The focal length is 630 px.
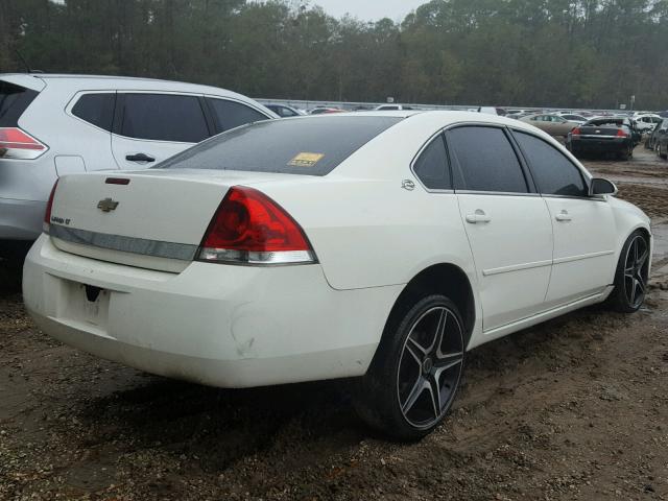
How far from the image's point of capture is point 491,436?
9.53 ft

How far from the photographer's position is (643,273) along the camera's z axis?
511 centimetres

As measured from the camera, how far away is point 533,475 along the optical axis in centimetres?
258

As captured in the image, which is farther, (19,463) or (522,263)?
(522,263)

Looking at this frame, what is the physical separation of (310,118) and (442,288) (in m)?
1.27

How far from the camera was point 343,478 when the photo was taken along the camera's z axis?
98.1 inches

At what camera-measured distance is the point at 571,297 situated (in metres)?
4.06

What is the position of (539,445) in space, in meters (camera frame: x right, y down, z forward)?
(0.92, 0.88, 2.83)

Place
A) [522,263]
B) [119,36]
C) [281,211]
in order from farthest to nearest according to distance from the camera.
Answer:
[119,36], [522,263], [281,211]

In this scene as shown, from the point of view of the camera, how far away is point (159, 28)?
72.4 metres

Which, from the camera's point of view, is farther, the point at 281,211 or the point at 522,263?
the point at 522,263

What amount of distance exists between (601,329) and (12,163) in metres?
4.42

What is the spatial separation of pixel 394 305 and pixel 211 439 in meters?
0.99

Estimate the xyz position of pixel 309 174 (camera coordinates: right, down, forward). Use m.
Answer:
(-0.10, -0.32, 2.67)

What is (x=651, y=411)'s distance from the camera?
3221 millimetres

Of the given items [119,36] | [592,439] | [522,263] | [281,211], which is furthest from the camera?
[119,36]

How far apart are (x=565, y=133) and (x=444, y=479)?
3812 centimetres

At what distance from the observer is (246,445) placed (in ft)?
8.89

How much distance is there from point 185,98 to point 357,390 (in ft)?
13.5

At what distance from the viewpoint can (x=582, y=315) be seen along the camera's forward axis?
4906 mm

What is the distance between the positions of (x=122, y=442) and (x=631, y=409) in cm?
250

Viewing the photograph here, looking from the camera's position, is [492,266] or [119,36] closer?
[492,266]

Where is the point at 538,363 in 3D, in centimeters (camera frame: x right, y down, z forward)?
(126, 70, 389)
